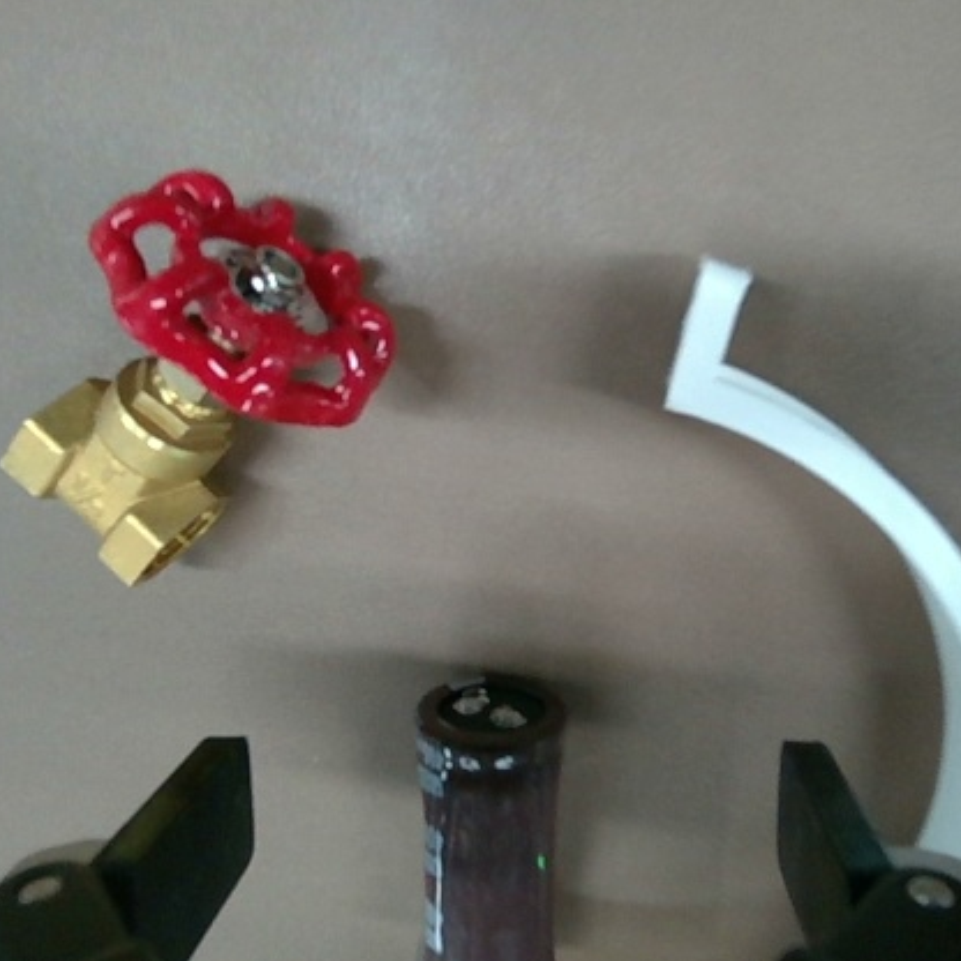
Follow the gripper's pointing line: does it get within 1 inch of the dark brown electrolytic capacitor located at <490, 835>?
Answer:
yep
